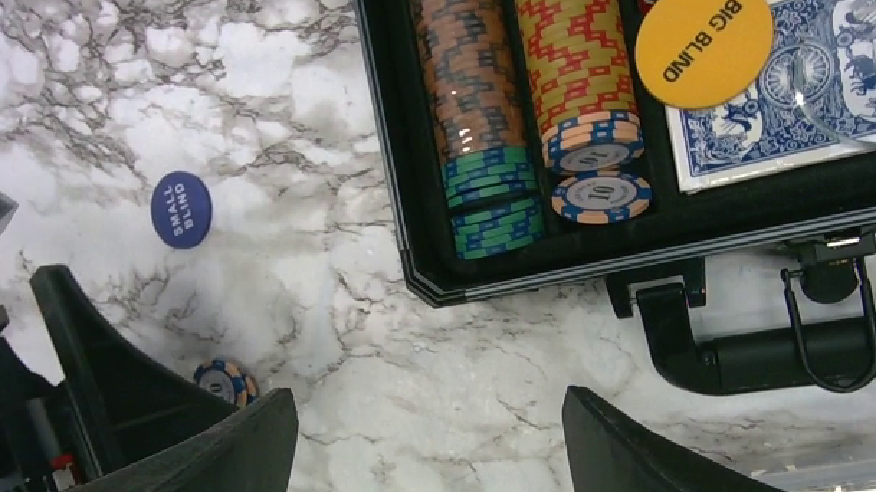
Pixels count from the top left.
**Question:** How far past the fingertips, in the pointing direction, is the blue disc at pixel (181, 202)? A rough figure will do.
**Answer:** Roughly 202 millimeters.

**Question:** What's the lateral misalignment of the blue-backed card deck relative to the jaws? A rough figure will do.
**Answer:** 143 millimeters right.

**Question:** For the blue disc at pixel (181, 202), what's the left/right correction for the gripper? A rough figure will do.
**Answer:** 159 millimeters left.

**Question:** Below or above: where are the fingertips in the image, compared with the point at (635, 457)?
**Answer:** Above.

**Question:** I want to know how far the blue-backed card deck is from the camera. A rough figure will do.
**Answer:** Roughly 194 millimeters.

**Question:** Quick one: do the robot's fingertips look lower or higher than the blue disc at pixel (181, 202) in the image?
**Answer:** Lower.

